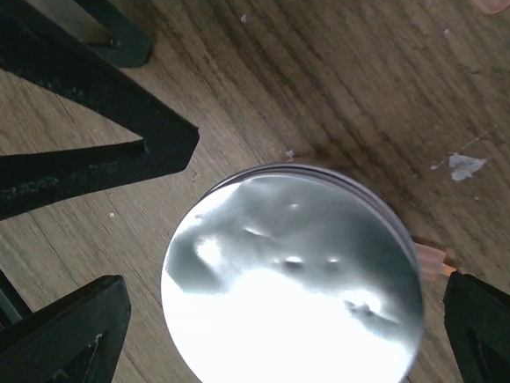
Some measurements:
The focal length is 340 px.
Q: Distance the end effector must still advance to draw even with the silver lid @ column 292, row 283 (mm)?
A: 6 millimeters
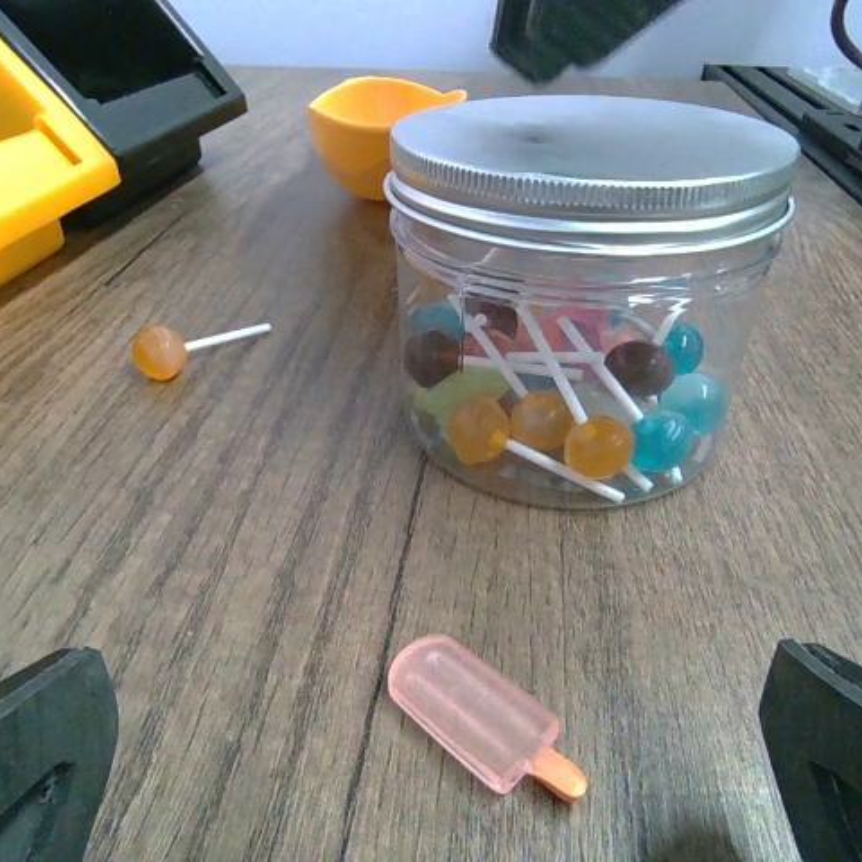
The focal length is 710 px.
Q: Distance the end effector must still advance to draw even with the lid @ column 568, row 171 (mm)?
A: 52 millimeters
